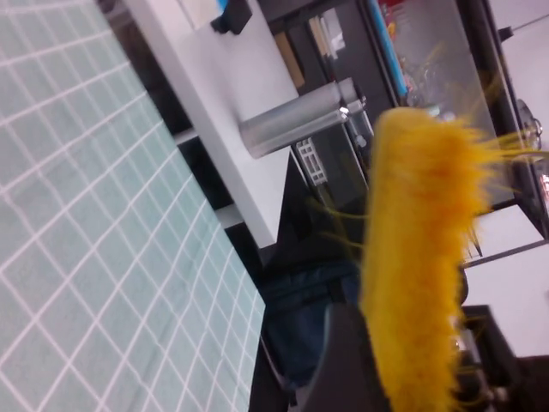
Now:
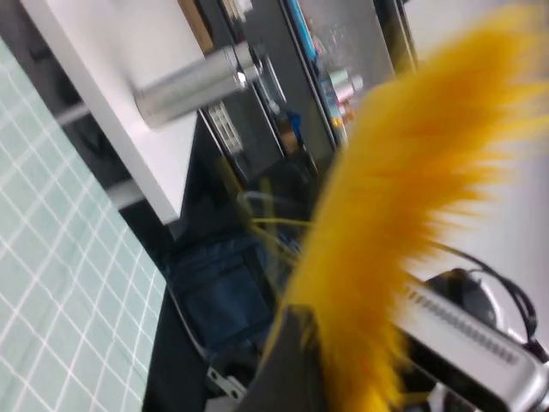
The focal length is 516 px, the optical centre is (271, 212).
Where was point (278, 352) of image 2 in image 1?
on the gripper
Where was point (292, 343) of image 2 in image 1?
on the gripper
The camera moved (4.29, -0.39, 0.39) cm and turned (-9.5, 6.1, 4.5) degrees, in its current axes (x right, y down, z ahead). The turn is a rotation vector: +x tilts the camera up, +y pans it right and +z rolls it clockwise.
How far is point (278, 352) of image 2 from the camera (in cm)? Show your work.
Same point in image 1: it moves with the camera, so can't triangulate
Depth ≈ 9.1 cm
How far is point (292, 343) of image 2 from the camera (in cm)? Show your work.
Same point in image 1: it moves with the camera, so can't triangulate
Depth ≈ 9.4 cm
